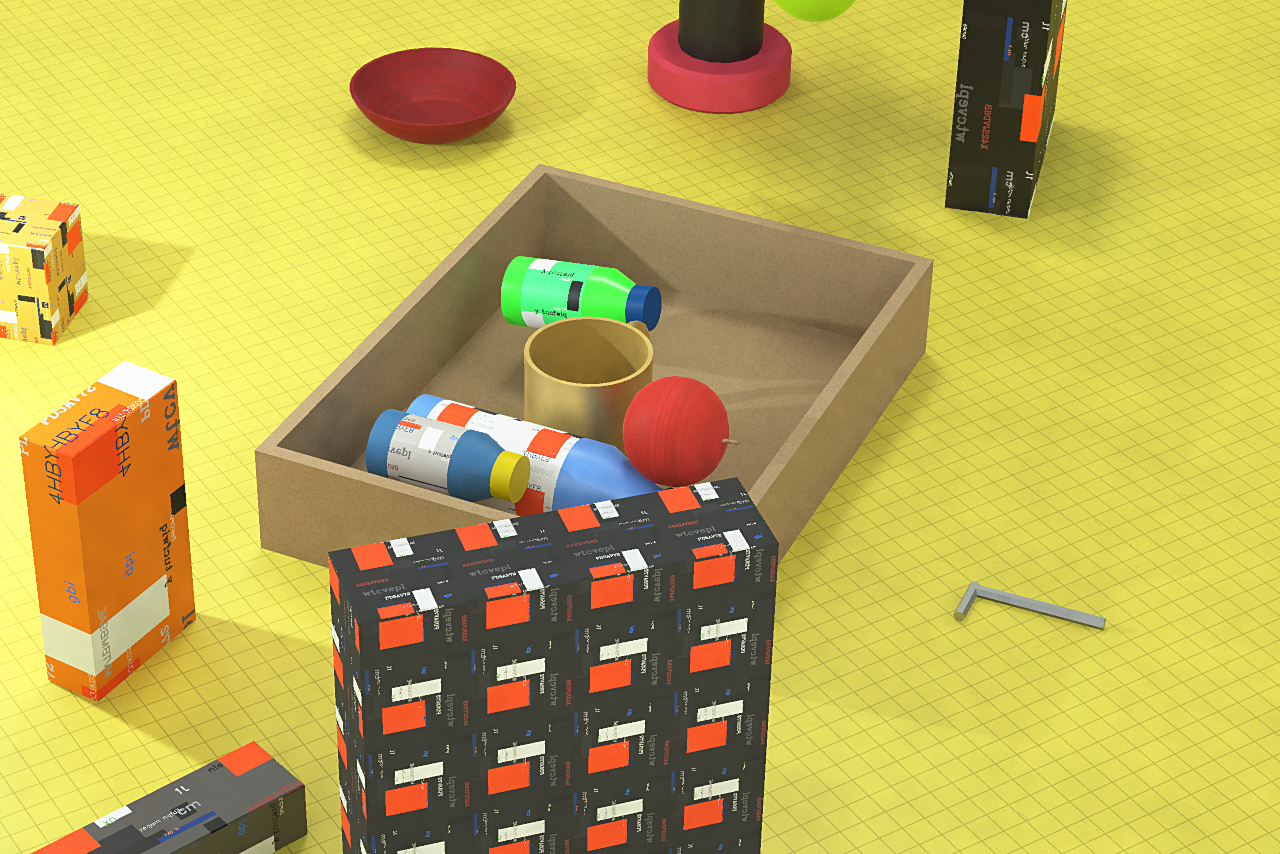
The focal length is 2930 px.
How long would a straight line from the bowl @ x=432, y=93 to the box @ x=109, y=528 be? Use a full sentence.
The straight-line distance between the bowl @ x=432, y=93 and the box @ x=109, y=528 is 0.75 m.
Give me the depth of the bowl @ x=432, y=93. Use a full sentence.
Relative to the camera, the bowl @ x=432, y=93 sits at a depth of 2.33 m.
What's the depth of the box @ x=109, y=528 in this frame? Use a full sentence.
From the viewpoint of this photo, the box @ x=109, y=528 is 1.67 m away.
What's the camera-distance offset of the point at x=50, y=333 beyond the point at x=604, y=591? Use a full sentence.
Measured from the camera, the point at x=50, y=333 sits behind the point at x=604, y=591 by 0.66 m.
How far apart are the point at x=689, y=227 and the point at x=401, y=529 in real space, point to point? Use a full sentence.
The point at x=401, y=529 lies at a distance from the point at x=689, y=227 of about 0.39 m.
